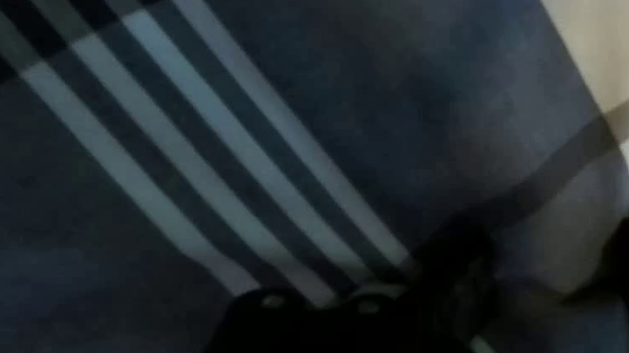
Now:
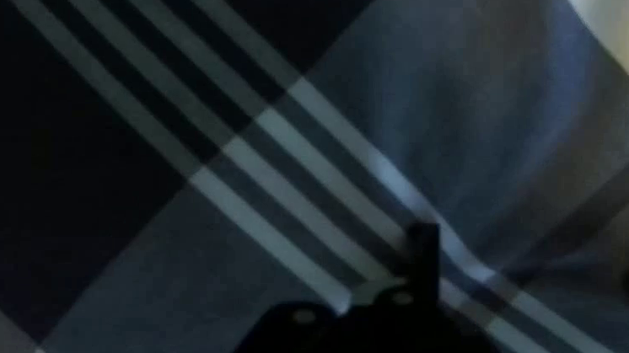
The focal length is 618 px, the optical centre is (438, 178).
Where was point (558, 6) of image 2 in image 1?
out of view
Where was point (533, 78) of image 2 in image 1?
[463, 35]
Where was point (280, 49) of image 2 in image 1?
out of view
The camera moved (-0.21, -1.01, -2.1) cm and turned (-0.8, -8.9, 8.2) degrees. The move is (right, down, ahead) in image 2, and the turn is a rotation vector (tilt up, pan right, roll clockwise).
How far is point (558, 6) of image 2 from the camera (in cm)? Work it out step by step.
In image 1: out of view, so can't triangulate
Depth by eye ≈ 15.1 cm
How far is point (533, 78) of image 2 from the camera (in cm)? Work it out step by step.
In image 1: (463, 35)
Lens distortion: small
Corrected for the turn = (463, 35) rotated by (0.8, 8.9, -8.2) degrees = (539, 14)
Parallax in y = 14 − 78 = -64 px
Pixels from centre = 14 − 178 = -164 px
Depth = (focal length × move down − pixels from centre × move ahead) ÷ parallax = (618 × (-1.01) − (-164) × (-2.1)) ÷ (-64) = (-624.18 − 344.4) ÷ (-64) = -968.58 ÷ (-64) = 15.1 cm
